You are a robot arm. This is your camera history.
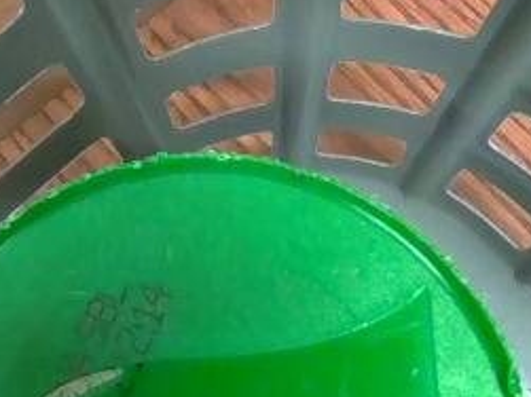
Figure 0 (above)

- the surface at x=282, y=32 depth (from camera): 3.9 inches
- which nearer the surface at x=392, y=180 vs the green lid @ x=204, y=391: The green lid @ x=204, y=391
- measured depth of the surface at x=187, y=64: 3.8 inches
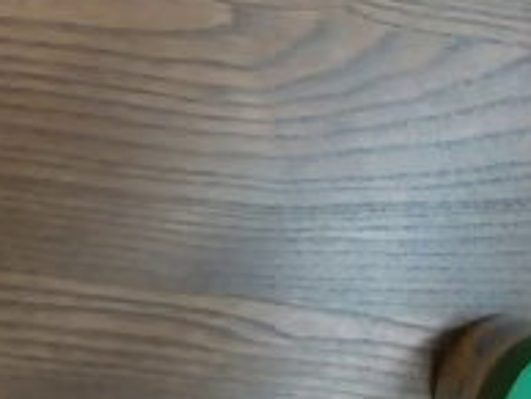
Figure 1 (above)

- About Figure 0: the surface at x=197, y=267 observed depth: 2.7 inches
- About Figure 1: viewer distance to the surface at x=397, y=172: 15.0 inches
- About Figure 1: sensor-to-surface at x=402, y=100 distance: 15.0 inches
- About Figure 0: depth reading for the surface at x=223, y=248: 2.7 inches
